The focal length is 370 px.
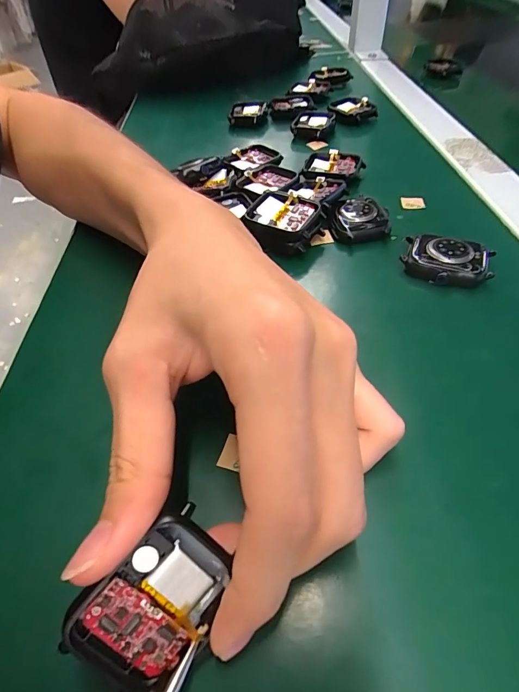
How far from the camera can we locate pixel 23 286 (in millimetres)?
1435

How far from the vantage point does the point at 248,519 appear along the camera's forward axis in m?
0.094

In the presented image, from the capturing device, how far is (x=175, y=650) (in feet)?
0.360

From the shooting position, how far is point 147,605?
0.108 metres

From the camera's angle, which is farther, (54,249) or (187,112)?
(54,249)

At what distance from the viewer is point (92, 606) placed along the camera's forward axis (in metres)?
0.104

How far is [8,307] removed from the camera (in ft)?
4.355

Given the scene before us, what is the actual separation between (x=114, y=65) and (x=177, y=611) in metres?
0.567

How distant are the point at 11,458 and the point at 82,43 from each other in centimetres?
97.4

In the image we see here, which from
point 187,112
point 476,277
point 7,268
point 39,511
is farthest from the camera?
point 7,268

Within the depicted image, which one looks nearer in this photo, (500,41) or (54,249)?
(500,41)

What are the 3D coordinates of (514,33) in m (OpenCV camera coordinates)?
(0.550, -0.674, 0.806)

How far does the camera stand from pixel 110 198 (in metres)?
0.204

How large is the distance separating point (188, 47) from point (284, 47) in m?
0.140

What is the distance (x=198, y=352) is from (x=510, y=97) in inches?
53.84

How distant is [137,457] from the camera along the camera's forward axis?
4.37 inches

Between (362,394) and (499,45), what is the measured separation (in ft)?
3.606

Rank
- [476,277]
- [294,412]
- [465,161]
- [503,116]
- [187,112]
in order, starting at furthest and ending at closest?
1. [503,116]
2. [187,112]
3. [465,161]
4. [476,277]
5. [294,412]

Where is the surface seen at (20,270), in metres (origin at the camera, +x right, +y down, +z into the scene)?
(-0.983, -0.310, 1.536)

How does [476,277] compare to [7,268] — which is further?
[7,268]

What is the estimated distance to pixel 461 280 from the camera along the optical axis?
0.208m

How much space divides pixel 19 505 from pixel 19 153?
247mm

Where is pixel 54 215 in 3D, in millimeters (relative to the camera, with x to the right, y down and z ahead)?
(-950, -607, 1734)
